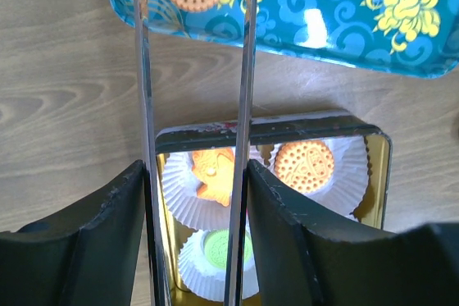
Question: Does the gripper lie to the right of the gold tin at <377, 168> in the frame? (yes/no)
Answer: no

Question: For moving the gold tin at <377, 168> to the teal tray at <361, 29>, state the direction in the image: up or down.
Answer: up

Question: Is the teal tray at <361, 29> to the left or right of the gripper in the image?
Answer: right

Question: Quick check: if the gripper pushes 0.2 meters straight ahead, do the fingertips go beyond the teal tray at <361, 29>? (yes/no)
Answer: yes

